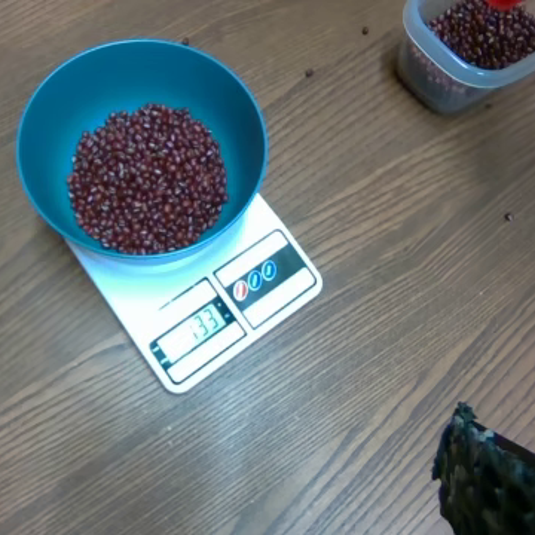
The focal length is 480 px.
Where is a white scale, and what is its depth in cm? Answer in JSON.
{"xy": [198, 305], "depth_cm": 37.5}
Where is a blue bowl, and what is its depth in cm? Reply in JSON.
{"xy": [125, 75], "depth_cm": 36.6}
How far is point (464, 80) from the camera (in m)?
0.400
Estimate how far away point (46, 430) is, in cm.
35.8
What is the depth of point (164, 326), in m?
0.369
